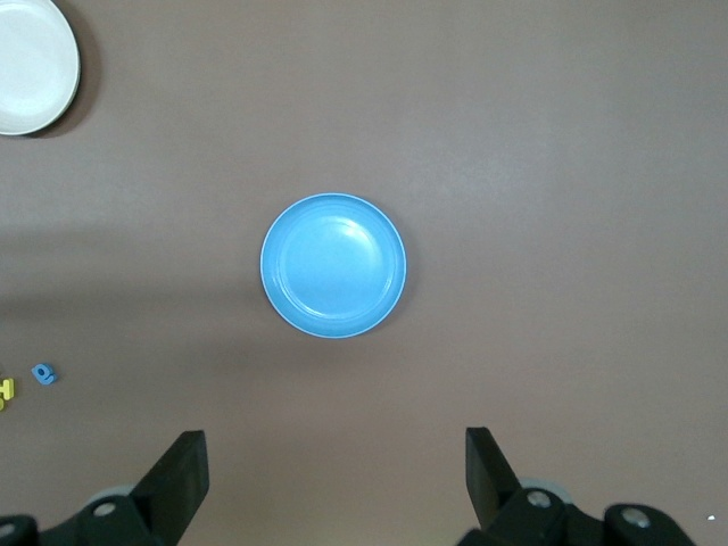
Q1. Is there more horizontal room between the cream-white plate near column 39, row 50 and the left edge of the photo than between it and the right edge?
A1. no

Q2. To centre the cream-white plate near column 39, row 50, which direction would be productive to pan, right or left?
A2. left

